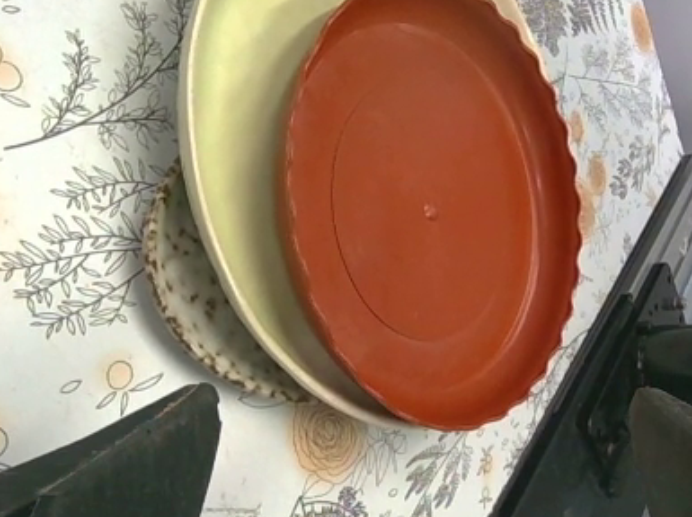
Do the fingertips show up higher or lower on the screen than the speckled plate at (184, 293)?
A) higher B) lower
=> B
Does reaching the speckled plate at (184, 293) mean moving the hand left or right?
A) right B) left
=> B
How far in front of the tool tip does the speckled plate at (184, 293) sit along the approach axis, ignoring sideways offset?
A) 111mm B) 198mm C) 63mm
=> C
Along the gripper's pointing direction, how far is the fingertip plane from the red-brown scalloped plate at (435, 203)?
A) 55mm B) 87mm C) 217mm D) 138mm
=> D
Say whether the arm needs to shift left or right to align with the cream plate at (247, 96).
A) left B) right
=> A
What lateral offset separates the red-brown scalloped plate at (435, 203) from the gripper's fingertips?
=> right: 3mm
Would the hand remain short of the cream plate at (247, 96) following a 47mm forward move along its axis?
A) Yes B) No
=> A
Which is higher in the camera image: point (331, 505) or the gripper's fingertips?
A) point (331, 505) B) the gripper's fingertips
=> B
